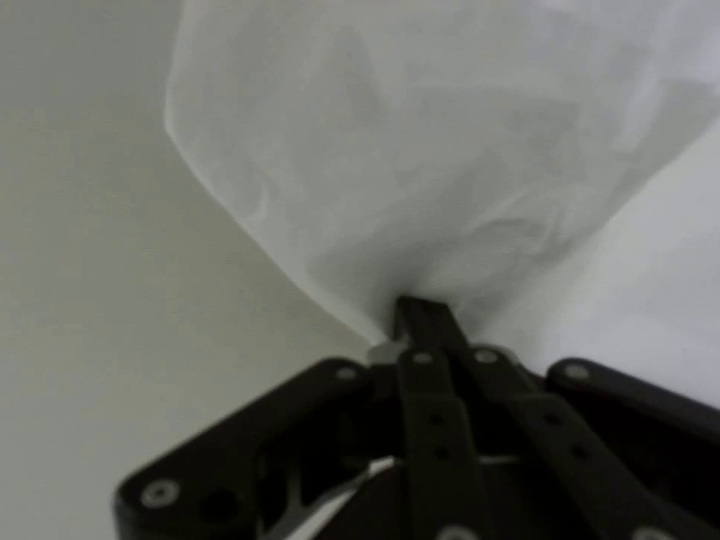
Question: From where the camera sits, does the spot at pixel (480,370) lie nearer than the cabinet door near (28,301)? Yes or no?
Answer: yes

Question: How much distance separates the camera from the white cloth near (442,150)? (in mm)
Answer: 168 millimetres

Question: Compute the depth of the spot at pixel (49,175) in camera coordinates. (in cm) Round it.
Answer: 16 centimetres

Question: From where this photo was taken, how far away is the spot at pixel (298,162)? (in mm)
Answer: 169 millimetres

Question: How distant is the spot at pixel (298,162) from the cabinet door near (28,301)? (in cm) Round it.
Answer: 10 centimetres

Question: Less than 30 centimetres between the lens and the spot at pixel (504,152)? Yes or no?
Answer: yes

